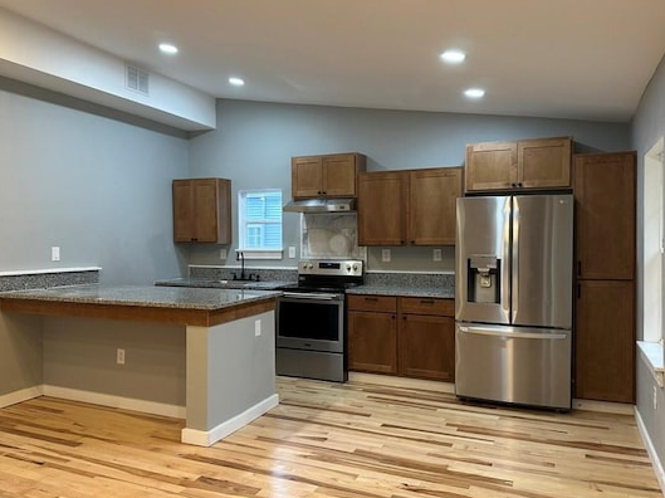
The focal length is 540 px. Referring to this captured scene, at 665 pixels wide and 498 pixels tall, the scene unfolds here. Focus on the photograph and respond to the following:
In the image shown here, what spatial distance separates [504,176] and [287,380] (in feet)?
9.00

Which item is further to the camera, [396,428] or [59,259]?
[59,259]

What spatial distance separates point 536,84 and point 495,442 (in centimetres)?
250

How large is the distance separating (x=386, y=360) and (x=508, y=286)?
4.43 feet

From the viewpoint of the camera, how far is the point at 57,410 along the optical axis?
424 centimetres

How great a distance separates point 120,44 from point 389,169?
275 centimetres

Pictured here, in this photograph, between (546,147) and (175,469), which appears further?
(546,147)

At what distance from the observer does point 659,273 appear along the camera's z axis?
3.86 meters

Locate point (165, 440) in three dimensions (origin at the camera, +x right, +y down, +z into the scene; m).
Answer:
(-1.14, 1.30, 3.67)

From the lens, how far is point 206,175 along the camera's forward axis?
21.2 feet

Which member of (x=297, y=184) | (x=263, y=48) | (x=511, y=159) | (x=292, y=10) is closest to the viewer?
(x=292, y=10)

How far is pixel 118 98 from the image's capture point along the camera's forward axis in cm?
491

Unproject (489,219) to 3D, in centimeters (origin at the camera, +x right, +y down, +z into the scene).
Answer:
(127, -24, 444)

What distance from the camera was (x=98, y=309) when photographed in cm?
387

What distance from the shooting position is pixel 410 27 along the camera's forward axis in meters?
3.05

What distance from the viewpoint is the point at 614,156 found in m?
4.32

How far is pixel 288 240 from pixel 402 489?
11.7ft

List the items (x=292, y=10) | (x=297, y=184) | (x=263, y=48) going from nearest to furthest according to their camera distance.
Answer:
1. (x=292, y=10)
2. (x=263, y=48)
3. (x=297, y=184)

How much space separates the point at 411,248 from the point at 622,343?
2040mm

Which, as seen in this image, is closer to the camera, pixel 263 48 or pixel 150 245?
pixel 263 48

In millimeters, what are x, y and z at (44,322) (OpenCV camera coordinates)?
(-2479, 633, 4613)

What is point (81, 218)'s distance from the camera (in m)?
4.96

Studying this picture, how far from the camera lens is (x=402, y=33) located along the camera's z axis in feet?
10.4
